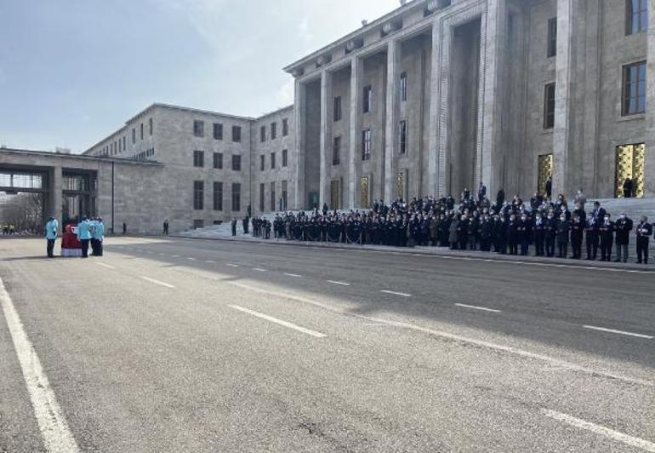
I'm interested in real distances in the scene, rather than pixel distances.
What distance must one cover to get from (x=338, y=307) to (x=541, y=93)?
31635mm

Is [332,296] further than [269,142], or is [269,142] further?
[269,142]

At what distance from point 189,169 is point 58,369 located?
6484cm

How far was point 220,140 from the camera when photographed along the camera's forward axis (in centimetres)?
7088

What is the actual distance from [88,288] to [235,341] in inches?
260

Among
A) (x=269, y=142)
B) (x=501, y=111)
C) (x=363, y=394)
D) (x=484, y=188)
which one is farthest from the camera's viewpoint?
(x=269, y=142)

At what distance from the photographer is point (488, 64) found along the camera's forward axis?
35.0 meters

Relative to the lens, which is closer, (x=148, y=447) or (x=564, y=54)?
(x=148, y=447)

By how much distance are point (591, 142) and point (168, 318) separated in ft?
100

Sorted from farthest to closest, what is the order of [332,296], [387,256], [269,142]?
[269,142] > [387,256] > [332,296]

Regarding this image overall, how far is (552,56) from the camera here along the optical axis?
3412 cm

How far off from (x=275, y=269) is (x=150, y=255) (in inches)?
349

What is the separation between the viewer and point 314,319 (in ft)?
24.8

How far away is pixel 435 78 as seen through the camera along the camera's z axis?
39125mm

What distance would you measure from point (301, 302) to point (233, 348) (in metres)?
3.26

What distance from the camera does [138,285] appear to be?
11781 mm

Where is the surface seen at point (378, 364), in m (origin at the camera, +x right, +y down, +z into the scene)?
(0.52, 1.40, 5.23)

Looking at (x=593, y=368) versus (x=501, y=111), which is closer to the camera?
(x=593, y=368)

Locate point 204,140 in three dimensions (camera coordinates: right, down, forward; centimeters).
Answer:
(-1652, -1160, 6906)

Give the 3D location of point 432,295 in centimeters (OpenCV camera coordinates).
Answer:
(205, 134, 1002)

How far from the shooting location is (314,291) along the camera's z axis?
10555mm

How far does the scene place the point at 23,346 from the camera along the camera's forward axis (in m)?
6.16

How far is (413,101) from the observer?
1762 inches
